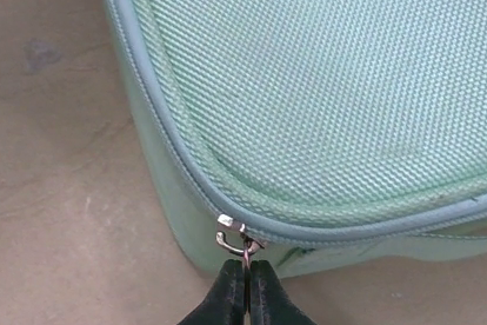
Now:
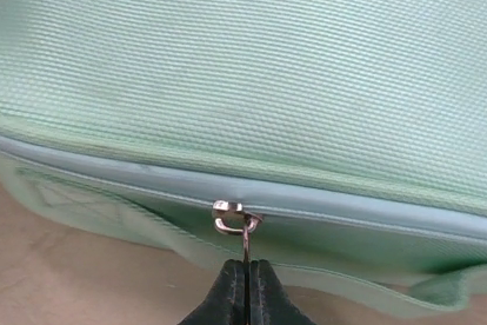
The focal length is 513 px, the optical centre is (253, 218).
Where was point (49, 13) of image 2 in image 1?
out of view
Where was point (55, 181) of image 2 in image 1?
moved
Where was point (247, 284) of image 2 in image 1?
on the gripper
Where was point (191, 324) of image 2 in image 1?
on the gripper
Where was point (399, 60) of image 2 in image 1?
out of view
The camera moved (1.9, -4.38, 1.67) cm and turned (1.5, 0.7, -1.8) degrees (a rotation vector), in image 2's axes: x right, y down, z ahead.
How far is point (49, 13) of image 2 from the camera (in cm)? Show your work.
Match in image 1: out of view, so can't triangulate
Depth ~ 13.0 cm
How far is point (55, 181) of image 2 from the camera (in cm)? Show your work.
Match in image 1: it moved, so can't triangulate
Depth ~ 14.1 cm
